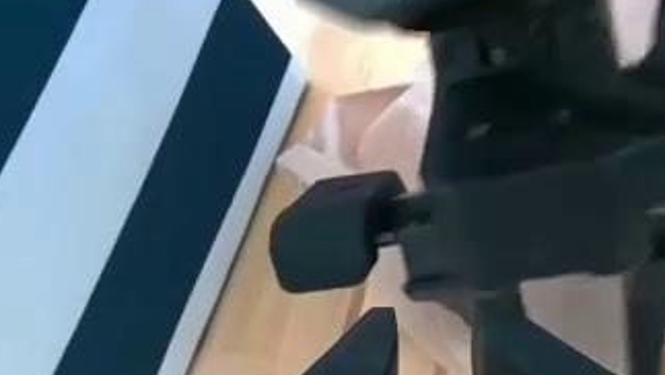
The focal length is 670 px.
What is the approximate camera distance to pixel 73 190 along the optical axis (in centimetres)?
28.2

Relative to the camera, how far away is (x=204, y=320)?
14.61 inches

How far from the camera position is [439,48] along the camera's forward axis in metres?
0.193

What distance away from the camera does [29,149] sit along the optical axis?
0.263 meters

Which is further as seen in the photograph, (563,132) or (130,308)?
(130,308)

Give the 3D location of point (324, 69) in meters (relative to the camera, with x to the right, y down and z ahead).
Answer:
(-0.004, -0.074, 0.426)

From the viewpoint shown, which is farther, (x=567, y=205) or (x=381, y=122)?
(x=381, y=122)

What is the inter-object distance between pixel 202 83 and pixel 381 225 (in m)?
0.155

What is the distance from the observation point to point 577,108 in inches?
6.18

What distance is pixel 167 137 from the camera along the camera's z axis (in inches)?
12.75

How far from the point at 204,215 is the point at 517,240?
232 mm

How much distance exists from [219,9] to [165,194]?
97mm

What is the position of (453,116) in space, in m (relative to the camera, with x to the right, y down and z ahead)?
(0.032, -0.019, 0.177)

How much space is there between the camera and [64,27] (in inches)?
10.56

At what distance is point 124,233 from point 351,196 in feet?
0.434

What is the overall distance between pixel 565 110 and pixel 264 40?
24.6 centimetres

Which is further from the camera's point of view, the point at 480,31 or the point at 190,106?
the point at 190,106

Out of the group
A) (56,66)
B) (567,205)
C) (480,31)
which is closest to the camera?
(567,205)

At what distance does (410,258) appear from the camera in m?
0.221

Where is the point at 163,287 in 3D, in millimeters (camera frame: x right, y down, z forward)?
(-84, 50, 337)

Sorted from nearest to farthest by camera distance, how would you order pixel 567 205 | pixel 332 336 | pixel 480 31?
pixel 567 205
pixel 480 31
pixel 332 336

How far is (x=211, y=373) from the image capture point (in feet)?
1.181

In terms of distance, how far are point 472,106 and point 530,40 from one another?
2.6cm
